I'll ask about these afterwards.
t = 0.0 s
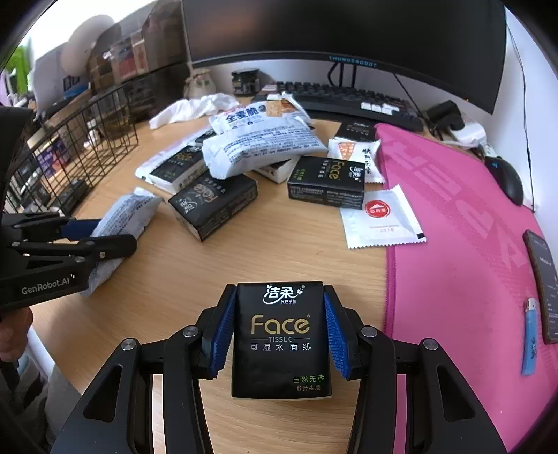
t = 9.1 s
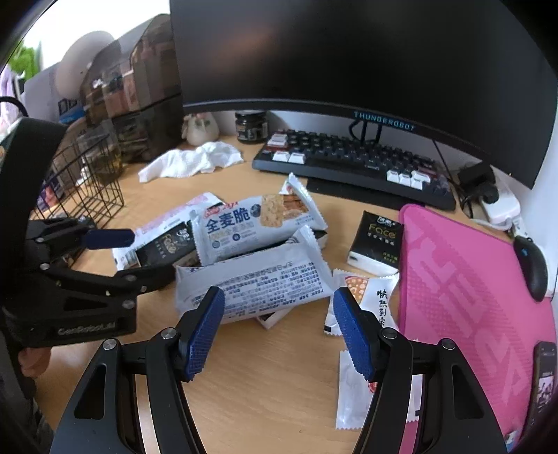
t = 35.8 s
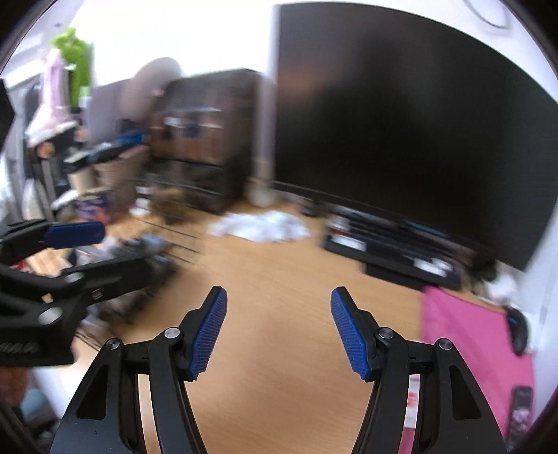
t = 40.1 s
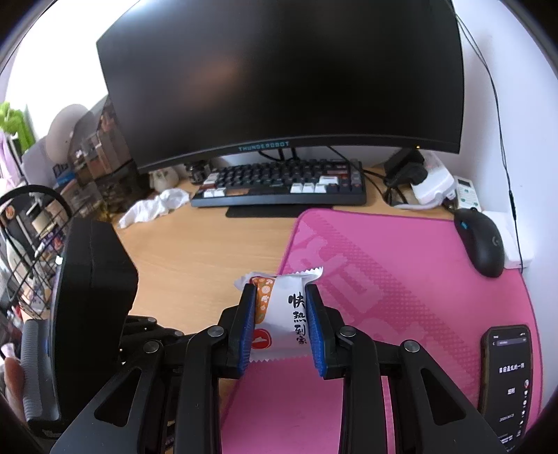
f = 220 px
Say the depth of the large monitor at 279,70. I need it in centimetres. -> 19.4
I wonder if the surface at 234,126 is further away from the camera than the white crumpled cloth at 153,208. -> nope
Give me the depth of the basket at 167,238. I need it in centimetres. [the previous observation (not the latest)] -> 38.7
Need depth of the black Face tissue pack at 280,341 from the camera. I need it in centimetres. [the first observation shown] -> 9.2
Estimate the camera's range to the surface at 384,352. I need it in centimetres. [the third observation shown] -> 6.5
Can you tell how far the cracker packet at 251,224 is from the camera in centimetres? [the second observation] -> 16.6
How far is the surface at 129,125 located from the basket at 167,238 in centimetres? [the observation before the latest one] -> 36.6
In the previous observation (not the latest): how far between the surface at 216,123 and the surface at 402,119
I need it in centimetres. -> 30.9
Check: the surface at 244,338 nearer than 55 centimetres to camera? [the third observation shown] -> yep
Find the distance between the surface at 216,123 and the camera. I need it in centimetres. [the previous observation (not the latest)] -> 34.7
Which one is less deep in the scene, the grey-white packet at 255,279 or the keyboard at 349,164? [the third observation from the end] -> grey-white packet
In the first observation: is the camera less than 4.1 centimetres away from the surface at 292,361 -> nope
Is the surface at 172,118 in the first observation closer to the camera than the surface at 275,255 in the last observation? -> nope
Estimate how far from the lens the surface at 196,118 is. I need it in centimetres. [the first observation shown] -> 33.4
